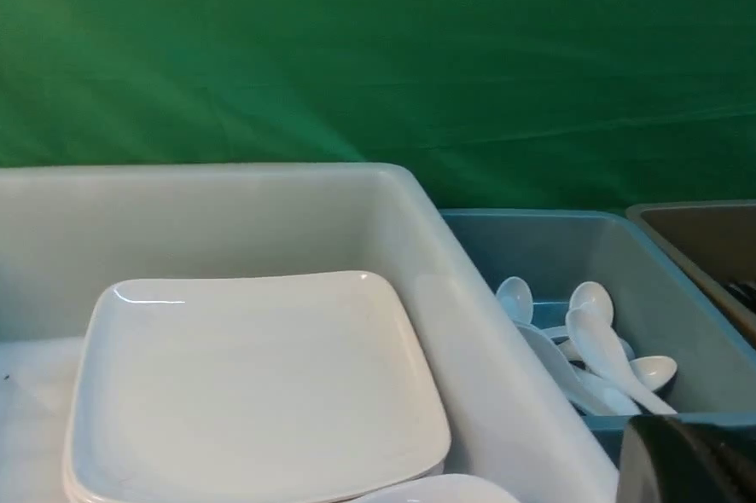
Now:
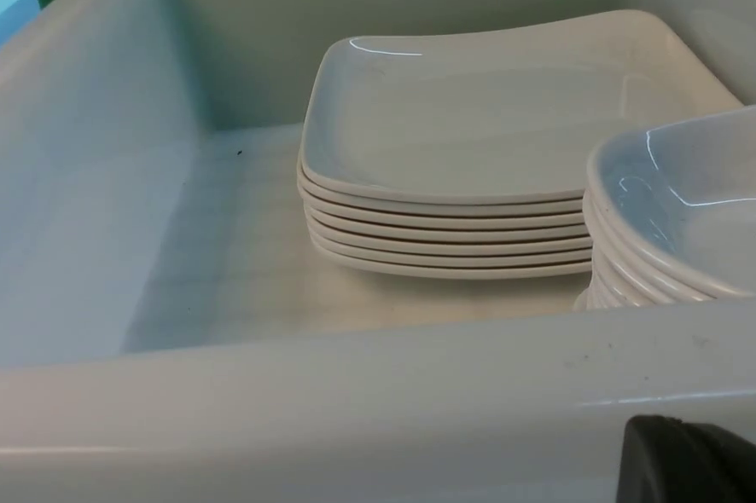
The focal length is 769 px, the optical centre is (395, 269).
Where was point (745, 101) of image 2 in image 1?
[446, 393]
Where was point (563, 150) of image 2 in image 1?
[304, 435]
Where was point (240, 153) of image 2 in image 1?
[8, 376]
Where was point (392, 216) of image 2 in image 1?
out of view
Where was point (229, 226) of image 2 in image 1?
out of view
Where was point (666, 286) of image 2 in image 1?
out of view
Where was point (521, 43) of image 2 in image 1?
[281, 295]
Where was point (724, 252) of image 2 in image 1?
out of view
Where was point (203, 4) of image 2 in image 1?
out of view
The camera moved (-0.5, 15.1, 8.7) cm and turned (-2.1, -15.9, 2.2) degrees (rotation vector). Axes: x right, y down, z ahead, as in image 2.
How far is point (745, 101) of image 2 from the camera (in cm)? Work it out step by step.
Match in image 1: (446, 393)
Lens distortion: small
Corrected for the turn = (446, 393) rotated by (2.1, 15.9, -2.2) degrees = (674, 364)
Disparity in y = 364 - 101 = 263 px
Pixels from centre = 364 - 269 = 95 px
Depth = (focal length · move down - pixels from centre · move ahead) / disparity = (769 · 15.1 - 95 · 8.7) / 263 = (11611.9 - 826.5) / 263 = 10785.4 / 263 = 41.0 cm
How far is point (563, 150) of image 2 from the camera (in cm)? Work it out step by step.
Match in image 1: (304, 435)
Lens distortion: small
Corrected for the turn = (304, 435) rotated by (2.1, 15.9, -2.2) degrees = (525, 406)
Disparity in y = 406 - 150 = 256 px
Pixels from centre = 406 - 269 = 137 px
Depth = (focal length · move down - pixels from centre · move ahead) / disparity = (769 · 15.1 - 137 · 8.7) / 256 = (11611.9 - 1191.9) / 256 = 10420 / 256 = 40.7 cm
